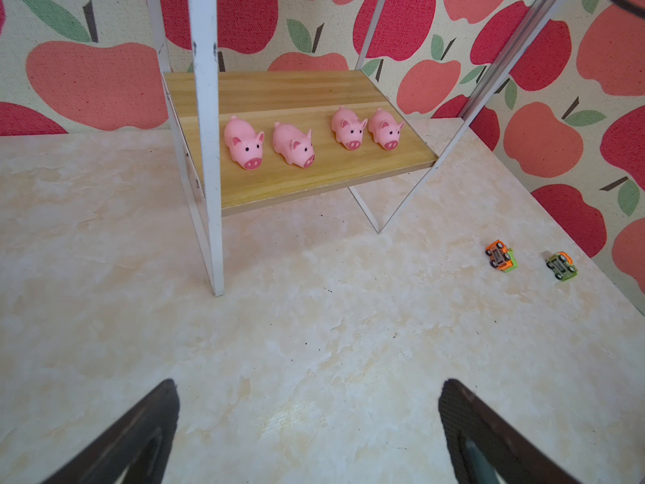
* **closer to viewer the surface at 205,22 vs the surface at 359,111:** the surface at 205,22
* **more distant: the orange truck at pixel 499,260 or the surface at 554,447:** the orange truck at pixel 499,260
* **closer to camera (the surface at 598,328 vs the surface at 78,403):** the surface at 78,403
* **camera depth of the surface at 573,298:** 52.1 centimeters
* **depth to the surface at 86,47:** 35.6 centimeters
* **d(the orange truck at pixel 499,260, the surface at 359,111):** 36.0 centimeters
